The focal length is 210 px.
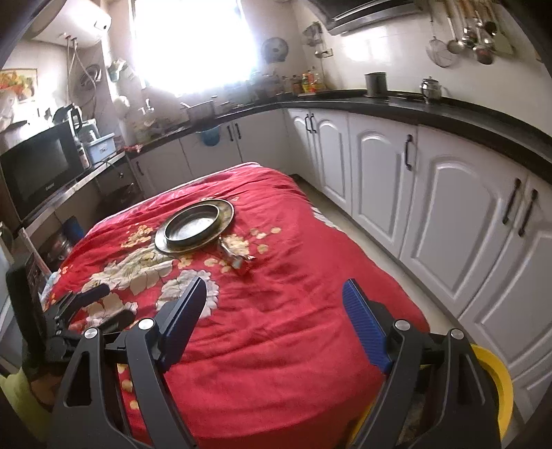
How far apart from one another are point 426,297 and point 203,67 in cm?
238.6

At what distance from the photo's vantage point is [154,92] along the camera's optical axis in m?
1.446

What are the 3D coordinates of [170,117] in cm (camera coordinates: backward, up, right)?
(-161.8, 102.1, -97.7)

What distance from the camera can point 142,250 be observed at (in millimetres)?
405

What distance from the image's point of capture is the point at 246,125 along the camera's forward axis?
1.471m

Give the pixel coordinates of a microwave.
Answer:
[38, 169]

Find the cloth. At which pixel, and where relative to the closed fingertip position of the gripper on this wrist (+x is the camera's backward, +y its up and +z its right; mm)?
[293,328], offset (-105, -86, 22)

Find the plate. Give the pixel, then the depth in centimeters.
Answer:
(193, 225), 47.3 centimeters

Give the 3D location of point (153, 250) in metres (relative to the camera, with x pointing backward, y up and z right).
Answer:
(-0.403, -0.051, -0.262)

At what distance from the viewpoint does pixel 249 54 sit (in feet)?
5.085

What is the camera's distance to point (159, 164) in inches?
55.39

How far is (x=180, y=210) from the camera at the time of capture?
517 mm

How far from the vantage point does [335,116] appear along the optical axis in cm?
91.6

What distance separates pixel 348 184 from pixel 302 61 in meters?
1.606

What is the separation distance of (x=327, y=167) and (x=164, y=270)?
1.118 metres

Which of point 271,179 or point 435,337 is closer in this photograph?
point 435,337

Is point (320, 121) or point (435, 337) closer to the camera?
point (435, 337)

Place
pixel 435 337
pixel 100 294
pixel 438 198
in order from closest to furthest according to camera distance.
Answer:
pixel 435 337 < pixel 100 294 < pixel 438 198

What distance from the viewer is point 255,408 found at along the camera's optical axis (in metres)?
0.158

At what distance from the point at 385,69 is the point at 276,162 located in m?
1.133
